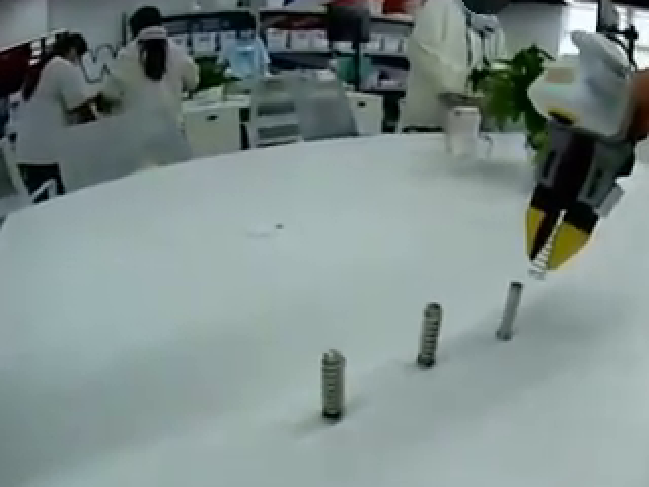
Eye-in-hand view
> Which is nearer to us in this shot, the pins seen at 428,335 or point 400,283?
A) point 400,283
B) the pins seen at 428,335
B
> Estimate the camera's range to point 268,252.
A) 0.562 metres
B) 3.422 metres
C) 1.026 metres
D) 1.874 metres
A
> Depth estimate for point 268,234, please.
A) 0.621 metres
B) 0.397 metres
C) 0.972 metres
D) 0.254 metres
A
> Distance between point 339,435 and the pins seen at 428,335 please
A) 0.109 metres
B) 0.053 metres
A
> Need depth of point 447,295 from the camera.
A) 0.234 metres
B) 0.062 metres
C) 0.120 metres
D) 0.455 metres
D
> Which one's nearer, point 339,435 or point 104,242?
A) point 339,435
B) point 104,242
A
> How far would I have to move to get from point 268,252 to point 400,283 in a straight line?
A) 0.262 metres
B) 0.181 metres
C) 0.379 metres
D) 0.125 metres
B
